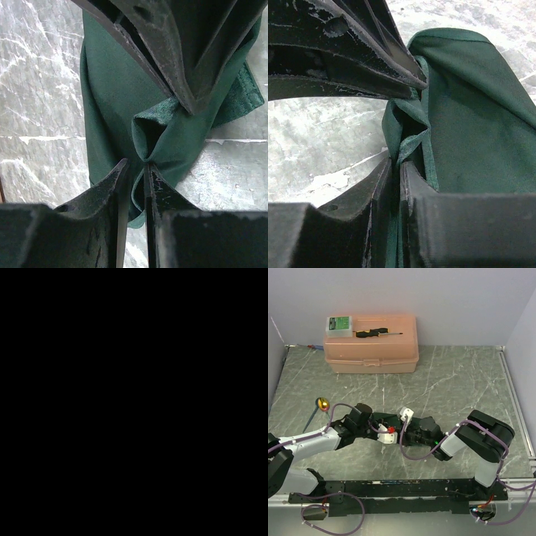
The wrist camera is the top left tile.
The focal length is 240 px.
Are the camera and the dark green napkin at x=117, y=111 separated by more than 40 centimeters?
no
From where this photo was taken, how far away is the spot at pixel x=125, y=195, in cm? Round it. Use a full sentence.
The range from the camera to the spot at pixel x=125, y=195 is 12 centimeters.
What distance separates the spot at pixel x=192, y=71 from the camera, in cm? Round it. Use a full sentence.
The spot at pixel x=192, y=71 appears at a camera distance of 10 centimeters.
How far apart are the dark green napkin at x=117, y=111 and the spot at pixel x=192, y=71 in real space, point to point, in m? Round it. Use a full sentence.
The Euclidean distance from the dark green napkin at x=117, y=111 to the spot at pixel x=192, y=71 measures 0.10 meters.
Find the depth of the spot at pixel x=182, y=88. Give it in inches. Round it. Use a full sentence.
The distance between the lens and the spot at pixel x=182, y=88 is 4 inches.
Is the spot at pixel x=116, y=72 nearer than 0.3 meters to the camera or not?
yes
